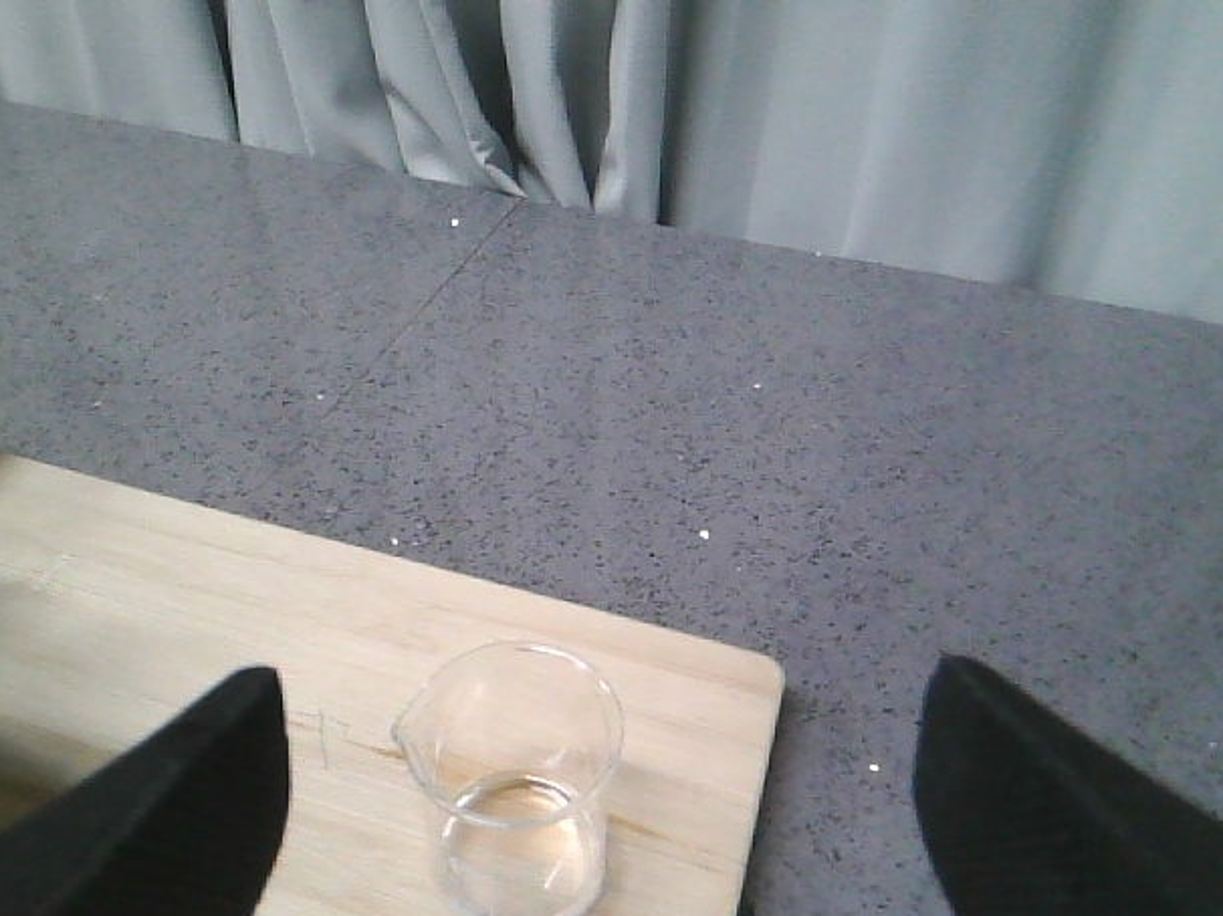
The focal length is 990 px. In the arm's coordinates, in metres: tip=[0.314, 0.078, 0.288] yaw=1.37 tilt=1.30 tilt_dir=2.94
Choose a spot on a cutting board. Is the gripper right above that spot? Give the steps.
Cutting board: at (116, 600)
Spot straight below the gripper: below the picture
Offset right in the picture ≈ -0.161 m
Offset up in the picture ≈ 0.162 m
Picture right, in the arm's axes = (cos(yaw), sin(yaw)) = (cos(1.37), sin(1.37)) = (0.199, 0.980)
Picture up, in the arm's axes = (-sin(yaw), cos(yaw)) = (-0.980, 0.199)
Move = offset right × picture right + offset up × picture up = -0.161 × (0.199, 0.980) + 0.162 × (-0.980, 0.199) = (-0.191, -0.126) m
Goal = tip + move = (0.314, 0.078) + (-0.191, -0.126) = (0.123, -0.048) m
Length of the move = √((-0.191)² + (-0.126)²) = 0.229 m
Lined up (within 0.02 m)? 0.229 ≥ 0.02, so no
